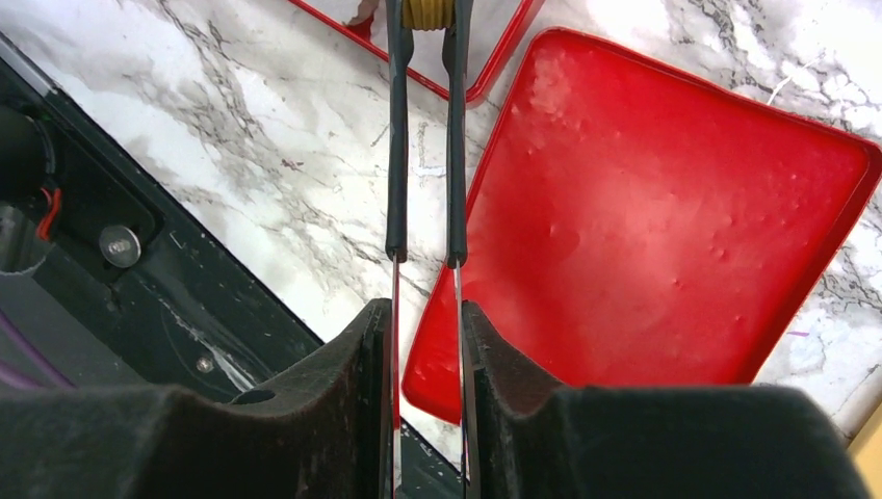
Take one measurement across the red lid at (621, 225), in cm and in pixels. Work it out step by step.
True size ≈ 20.3 cm
Endpoints: (478, 170), (805, 296)
Size in pixels = √((805 − 478)² + (296 − 170)²) = 350 px
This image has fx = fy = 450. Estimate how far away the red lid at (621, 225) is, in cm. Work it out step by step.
Depth = focal length × true size / size in pixels = 450 × 20.3 / 350 = 26.1 cm
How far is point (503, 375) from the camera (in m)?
0.082
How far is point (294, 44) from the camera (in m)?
0.267
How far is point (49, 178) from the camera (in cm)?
29.3
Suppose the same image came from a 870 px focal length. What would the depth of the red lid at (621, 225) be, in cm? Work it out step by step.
Depth = focal length × true size / size in pixels = 870 × 20.3 / 350 = 50.5 cm
